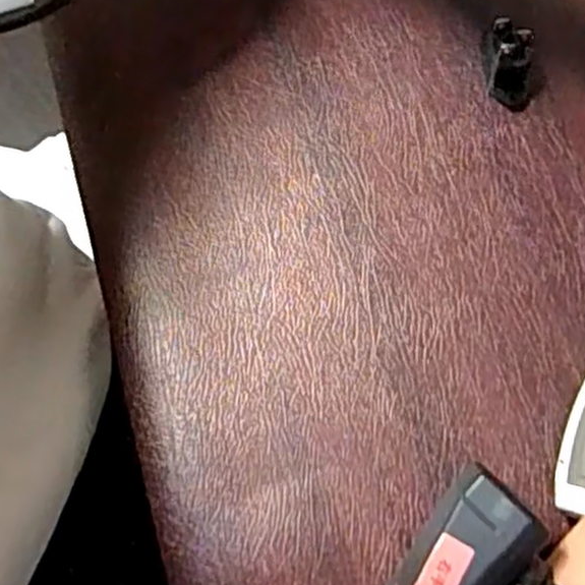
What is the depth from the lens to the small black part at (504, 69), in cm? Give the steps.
Edges: (510, 18), (505, 107)
Actual size across the line of sight ≈ 4.3 cm
Apparent size = √((510 - 505)² + (107 - 18)²) = 89 px
Focal length ≈ 750 px
Distance from the camera = focal length · actual size / apparent size = 750 · 4.3 / 89 = 36.2 cm
